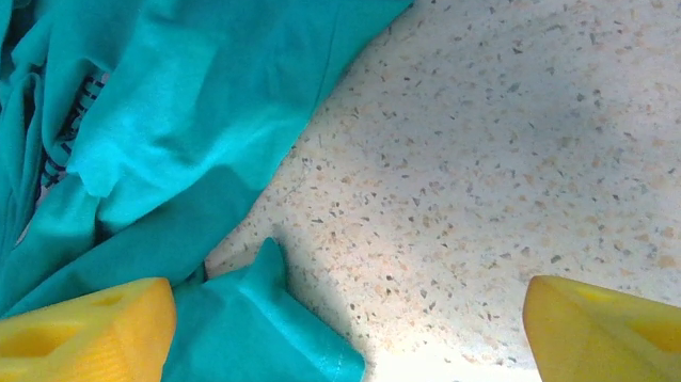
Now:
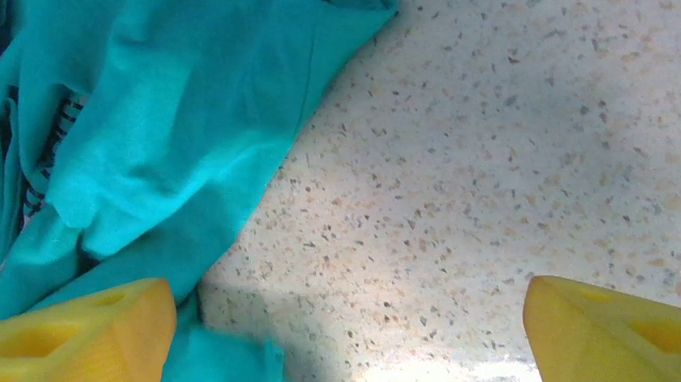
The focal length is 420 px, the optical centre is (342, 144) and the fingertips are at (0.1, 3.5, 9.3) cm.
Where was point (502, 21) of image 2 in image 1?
[508, 15]
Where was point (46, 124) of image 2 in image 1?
[69, 99]
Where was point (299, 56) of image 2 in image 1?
[320, 39]
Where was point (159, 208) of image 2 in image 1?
[180, 178]
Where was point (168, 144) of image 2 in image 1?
[192, 117]
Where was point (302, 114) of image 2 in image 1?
[319, 94]
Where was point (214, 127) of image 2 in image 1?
[237, 102]
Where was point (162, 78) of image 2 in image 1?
[189, 55]
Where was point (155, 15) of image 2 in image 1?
out of view
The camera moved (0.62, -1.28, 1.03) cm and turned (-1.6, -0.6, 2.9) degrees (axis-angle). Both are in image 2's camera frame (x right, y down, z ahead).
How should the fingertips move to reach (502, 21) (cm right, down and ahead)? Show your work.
Match in image 1: (508, 15)
Lens distortion: small
Corrected for the turn = (508, 15) rotated by (1.6, 0.6, -2.9) degrees = (508, -7)
Shift in y = -7 - 21 = -28 px
Pixels from centre = -7 - 144 = -151 px
Depth = (focal length * move down - pixels from centre * move ahead) / shift = (420 * (-1.28) - (-151) * 1.03) / (-28) = (-537.6 - (-155.53)) / (-28) = -382.07 / (-28) = 13.6 cm
Right of the camera = (x - centre x) * depth / focal length = (502 - 342) * 13.6 / 420 = 5.2 cm
Down from the camera = (y - centre y) * depth / focal length = (21 - 144) * 13.6 / 420 = -4.0 cm
Offset = (right, down, depth) - fingertips = (5.2, -4.0, 13.6) - (0.1, 3.5, 9.3) = (5.1, -7.5, 4.3) cm
Between the fingers? no
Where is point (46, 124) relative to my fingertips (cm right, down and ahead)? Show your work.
Match in image 1: (69, 99)
Lens distortion: small
Corrected for the turn = (69, 99) rotated by (1.6, 0.6, -2.9) degrees = (72, 101)
Shift in x = 72 - 46 = 26 px
Pixels from centre = 72 - 342 = -270 px
Depth = (focal length * move right - pixels from centre * move ahead) / shift = (420 * 0.62 - (-270) * 1.03) / 26 = (260.4 - (-278.1)) / 26 = 538.5 / 26 = 20.7 cm
Right of the camera ≈ -14.8 cm
Down from the camera ≈ -1.0 cm
Offset = (right, down, depth) - fingertips = (-14.8, -1.0, 20.7) - (0.1, 3.5, 9.3) = (-14.9, -4.5, 11.4) cm
Between the fingers? no
